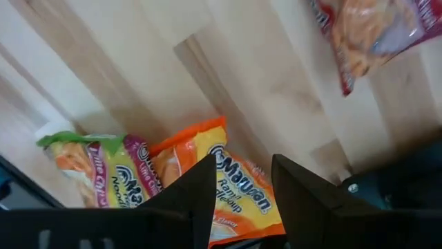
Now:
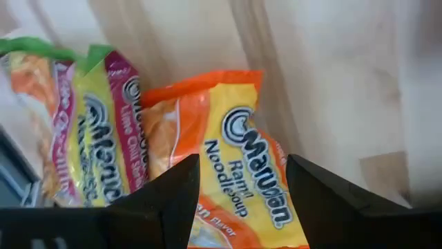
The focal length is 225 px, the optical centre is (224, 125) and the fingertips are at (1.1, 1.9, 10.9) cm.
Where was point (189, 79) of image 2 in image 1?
[178, 133]
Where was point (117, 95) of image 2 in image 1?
[135, 159]
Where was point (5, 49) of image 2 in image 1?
[49, 142]
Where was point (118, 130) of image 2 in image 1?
[141, 179]
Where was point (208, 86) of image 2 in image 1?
[191, 135]
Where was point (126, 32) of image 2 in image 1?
[124, 107]
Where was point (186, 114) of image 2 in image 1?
[182, 157]
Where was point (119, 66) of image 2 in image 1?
[132, 142]
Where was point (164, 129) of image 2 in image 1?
[170, 169]
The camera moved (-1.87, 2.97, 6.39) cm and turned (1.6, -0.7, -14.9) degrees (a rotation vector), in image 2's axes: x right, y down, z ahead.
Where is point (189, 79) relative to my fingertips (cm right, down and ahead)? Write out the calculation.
Match in image 1: (178, 133)
Lens distortion: small
With the camera's turn undone = (178, 133) rotated by (-1.6, 0.7, 14.9) degrees = (179, 127)
Disparity in y = 127 − 79 = 48 px
Pixels from centre = 127 − 125 = 2 px
Depth = (focal length × move down − pixels from centre × move ahead) ÷ disparity = (225 × 2.97 − 2 × 6.39) ÷ 48 = (668.25 − 12.78) ÷ 48 = 655.47 ÷ 48 = 13.7 cm
Right of the camera = (x − centre x) × depth ÷ focal length = (189 − 224) × 13.7 ÷ 225 = -2.1 cm
Down from the camera = (y − centre y) × depth ÷ focal length = (79 − 125) × 13.7 ÷ 225 = -2.8 cm
Offset = (right, down, depth) − fingertips = (-2.1, -2.8, 13.7) − (1.1, 1.9, 10.9) = (-3.2, -4.7, 2.8) cm
Would the fingertips close on that exact spot? no
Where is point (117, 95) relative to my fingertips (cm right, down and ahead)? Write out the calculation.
Match in image 1: (135, 159)
Lens distortion: small
With the camera's turn undone = (135, 159) rotated by (-1.6, 0.7, 14.9) degrees = (131, 142)
Disparity in y = 142 − 95 = 47 px
Pixels from centre = 142 − 125 = 17 px
Depth = (focal length × move down − pixels from centre × move ahead) ÷ disparity = (225 × 2.97 − 17 × 6.39) ÷ 47 = (668.25 − 108.63) ÷ 47 = 559.62 ÷ 47 = 11.9 cm
Right of the camera = (x − centre x) × depth ÷ focal length = (117 − 224) × 11.9 ÷ 225 = -5.7 cm
Down from the camera = (y − centre y) × depth ÷ focal length = (95 − 125) × 11.9 ÷ 225 = -1.6 cm
Offset = (right, down, depth) − fingertips = (-5.7, -1.6, 11.9) − (1.1, 1.9, 10.9) = (-6.8, -3.5, 1.0) cm
Would the fingertips close on that exact spot? no
